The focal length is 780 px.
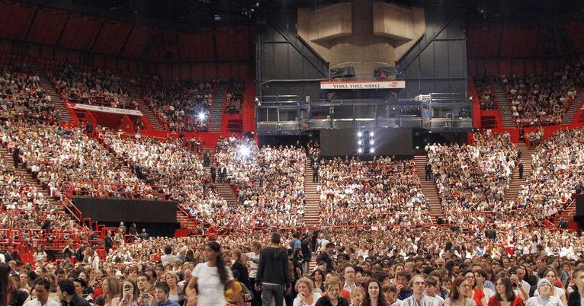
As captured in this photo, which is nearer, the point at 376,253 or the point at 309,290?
the point at 309,290

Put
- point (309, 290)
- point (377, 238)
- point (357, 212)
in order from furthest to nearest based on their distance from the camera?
point (357, 212), point (377, 238), point (309, 290)

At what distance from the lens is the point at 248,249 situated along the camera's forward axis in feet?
53.3

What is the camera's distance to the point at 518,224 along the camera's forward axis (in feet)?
99.6

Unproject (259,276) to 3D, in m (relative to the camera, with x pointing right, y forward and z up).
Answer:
(-0.55, 13.40, -2.12)

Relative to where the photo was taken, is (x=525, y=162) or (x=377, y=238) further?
(x=525, y=162)

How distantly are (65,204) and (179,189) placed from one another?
725cm

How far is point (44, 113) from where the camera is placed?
37.2m

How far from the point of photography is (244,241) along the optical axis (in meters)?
23.6

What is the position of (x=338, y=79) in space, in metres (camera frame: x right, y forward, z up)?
(2.51, 41.73, 3.93)

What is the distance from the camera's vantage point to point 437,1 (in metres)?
42.5

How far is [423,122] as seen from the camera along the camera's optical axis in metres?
40.3

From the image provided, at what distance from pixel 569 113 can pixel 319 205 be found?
627 inches

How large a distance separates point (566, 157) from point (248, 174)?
1499 cm

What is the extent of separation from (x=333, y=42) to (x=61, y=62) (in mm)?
14712

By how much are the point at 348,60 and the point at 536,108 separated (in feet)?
35.8

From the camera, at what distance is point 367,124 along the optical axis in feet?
132

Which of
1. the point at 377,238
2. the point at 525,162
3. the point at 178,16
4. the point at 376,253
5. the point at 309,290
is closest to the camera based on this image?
the point at 309,290

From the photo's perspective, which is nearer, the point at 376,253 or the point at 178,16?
the point at 376,253

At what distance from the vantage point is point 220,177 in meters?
37.9

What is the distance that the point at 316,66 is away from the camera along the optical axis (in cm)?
4258

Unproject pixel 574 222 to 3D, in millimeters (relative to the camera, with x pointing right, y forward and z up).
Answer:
(11747, 31941, -2903)

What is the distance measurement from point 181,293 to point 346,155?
2757cm
